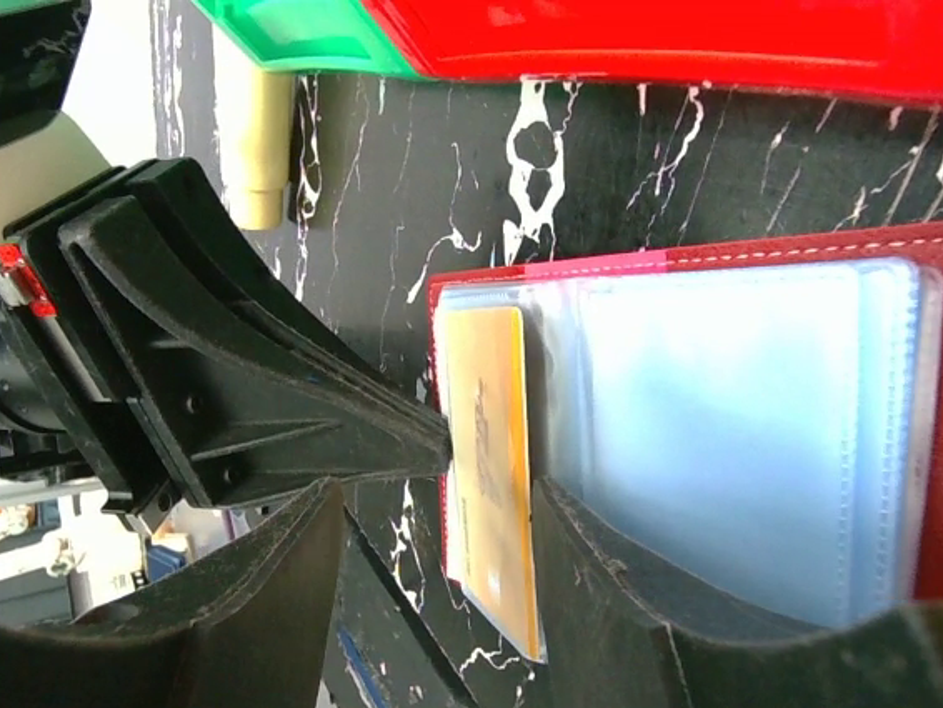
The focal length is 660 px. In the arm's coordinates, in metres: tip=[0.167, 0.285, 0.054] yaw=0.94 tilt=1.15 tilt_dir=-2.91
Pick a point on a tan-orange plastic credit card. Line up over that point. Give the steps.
Tan-orange plastic credit card: at (483, 337)
Going straight down, the gripper lands at: (521, 475)
Error right in the picture ≈ -0.019 m
Error up in the picture ≈ 0.032 m
Picture right, in the arm's axes = (cos(yaw), sin(yaw)) = (cos(0.94), sin(0.94)) = (0.590, 0.808)
Picture up, in the arm's axes = (-sin(yaw), cos(yaw)) = (-0.808, 0.590)
Move = error right × picture right + error up × picture up = -0.019 × (0.590, 0.808) + 0.032 × (-0.808, 0.590) = (-0.037, 0.004) m
Goal = tip + move = (0.167, 0.285) + (-0.037, 0.004) = (0.130, 0.289) m
Length of the move = √((-0.037)² + 0.004²) = 0.037 m
Already lined up (within 0.02 m)? 0.037 ≥ 0.02, so no
